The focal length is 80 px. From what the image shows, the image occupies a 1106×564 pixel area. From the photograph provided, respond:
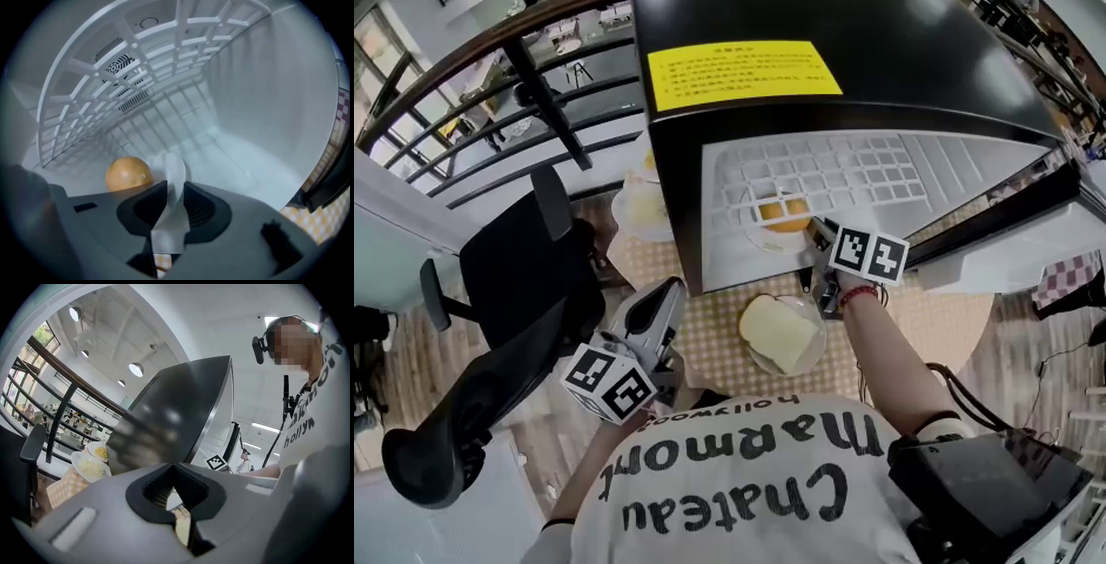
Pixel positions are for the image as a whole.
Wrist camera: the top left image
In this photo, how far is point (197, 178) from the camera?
129 millimetres

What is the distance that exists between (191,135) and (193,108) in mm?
67

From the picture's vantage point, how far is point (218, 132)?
0.194 meters

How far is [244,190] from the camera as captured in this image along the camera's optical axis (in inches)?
3.00

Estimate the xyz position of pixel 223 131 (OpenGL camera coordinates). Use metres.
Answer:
(0.116, 0.019, -0.185)

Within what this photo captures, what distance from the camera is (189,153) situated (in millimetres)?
191

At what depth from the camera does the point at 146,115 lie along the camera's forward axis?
183 millimetres

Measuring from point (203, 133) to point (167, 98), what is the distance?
12.6 cm

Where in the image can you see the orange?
[126, 173]

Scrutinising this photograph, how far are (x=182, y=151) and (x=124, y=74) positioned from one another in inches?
7.29

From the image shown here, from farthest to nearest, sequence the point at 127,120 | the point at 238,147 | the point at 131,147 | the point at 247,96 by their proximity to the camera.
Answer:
the point at 131,147 > the point at 127,120 > the point at 238,147 > the point at 247,96

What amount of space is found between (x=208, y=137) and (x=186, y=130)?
5.8cm

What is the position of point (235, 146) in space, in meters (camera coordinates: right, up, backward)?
(0.116, -0.013, -0.140)

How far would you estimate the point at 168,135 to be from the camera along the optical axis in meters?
0.207

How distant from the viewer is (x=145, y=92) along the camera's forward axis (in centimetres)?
16.2

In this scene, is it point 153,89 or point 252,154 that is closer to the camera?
point 252,154

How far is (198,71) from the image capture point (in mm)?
148

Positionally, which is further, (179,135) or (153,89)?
(179,135)

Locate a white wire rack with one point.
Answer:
(142,65)
